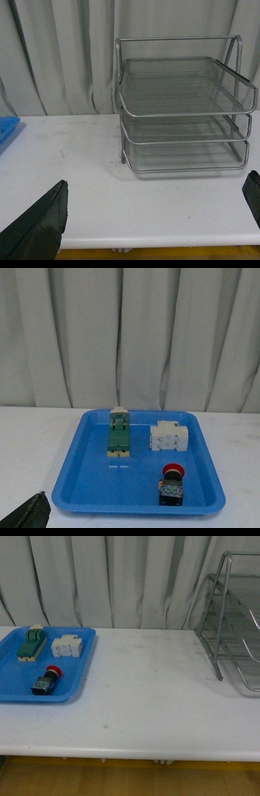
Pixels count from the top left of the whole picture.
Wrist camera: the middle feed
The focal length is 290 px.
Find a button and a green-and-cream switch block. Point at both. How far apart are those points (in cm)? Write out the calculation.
Button: at (171, 484), depth ≈ 45.2 cm
Green-and-cream switch block: at (119, 434), depth ≈ 59.0 cm
Offset across the image ≈ 11.9 cm
Depth offset = 59.0 - 45.2 = 13.8 cm
Straight-line distance = sqrt(offset across the image^2 + depth offset^2) = sqrt(11.9^2 + 13.8^2) = 18.2 cm
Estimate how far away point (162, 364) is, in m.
0.674
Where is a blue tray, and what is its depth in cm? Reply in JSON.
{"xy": [92, 489], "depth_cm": 49.4}
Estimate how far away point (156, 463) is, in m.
0.561
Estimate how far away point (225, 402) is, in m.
0.738
